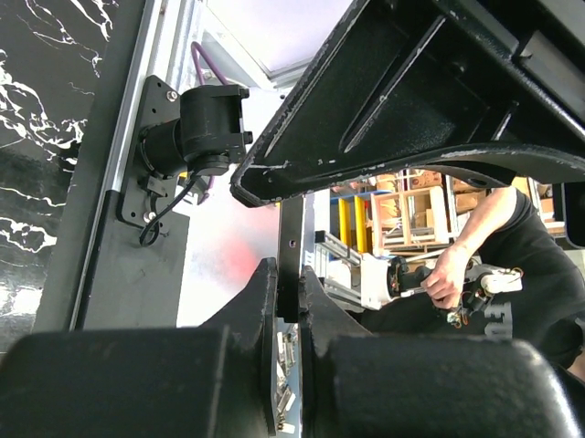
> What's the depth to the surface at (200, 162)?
Approx. 0.365 m
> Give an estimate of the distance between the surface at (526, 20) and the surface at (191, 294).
Approx. 0.458 m
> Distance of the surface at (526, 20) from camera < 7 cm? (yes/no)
No
